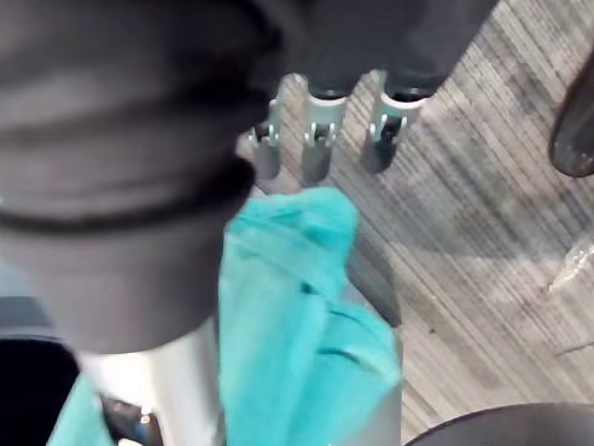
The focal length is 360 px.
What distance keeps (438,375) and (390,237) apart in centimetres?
28.9

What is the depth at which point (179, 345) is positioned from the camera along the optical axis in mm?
61

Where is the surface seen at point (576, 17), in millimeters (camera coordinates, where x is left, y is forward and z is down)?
(-270, 354, -199)

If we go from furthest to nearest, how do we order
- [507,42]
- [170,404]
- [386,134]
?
1. [507,42]
2. [386,134]
3. [170,404]

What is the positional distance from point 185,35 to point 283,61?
28mm

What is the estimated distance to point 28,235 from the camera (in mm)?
46

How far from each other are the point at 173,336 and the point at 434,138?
1.449 feet

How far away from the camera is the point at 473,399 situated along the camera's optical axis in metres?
0.650

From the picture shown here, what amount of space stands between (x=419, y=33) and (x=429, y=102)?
0.378 meters

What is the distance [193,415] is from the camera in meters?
0.069

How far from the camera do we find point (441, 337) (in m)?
0.596

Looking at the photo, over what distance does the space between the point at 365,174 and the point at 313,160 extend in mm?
328

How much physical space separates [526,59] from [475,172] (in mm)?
130

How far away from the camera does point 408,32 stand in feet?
0.255

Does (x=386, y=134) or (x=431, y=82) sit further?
(x=386, y=134)

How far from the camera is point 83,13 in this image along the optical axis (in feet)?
0.125

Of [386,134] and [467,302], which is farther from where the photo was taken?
[467,302]

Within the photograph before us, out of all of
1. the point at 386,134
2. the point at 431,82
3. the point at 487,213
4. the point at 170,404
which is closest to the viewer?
the point at 170,404

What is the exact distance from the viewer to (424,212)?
494mm

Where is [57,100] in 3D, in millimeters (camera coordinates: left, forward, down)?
(28, 40, -14)

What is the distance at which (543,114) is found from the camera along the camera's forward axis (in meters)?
0.406

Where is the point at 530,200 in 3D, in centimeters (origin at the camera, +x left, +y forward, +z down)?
(-28.5, 45.7, -2.8)

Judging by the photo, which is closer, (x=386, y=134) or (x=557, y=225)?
(x=386, y=134)
